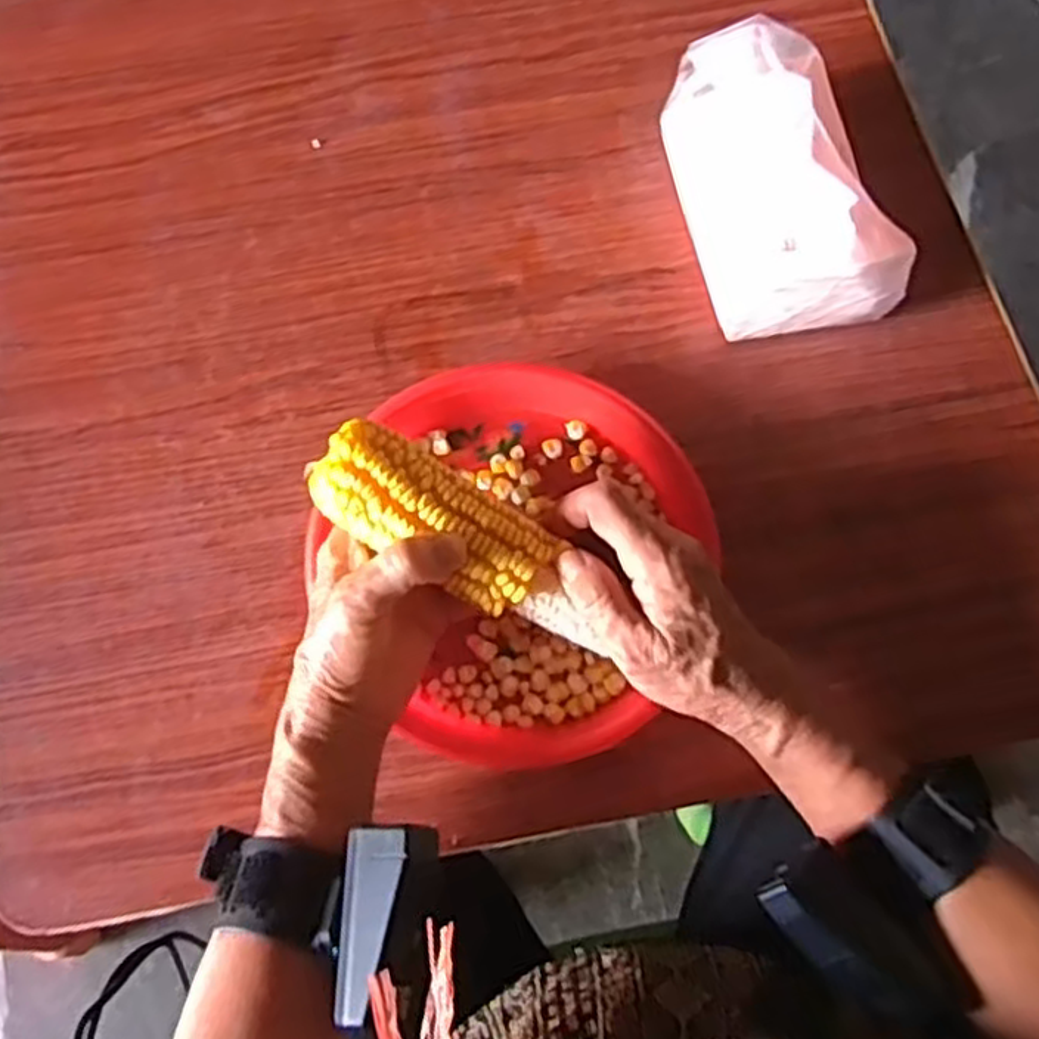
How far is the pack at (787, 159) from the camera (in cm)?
52.3
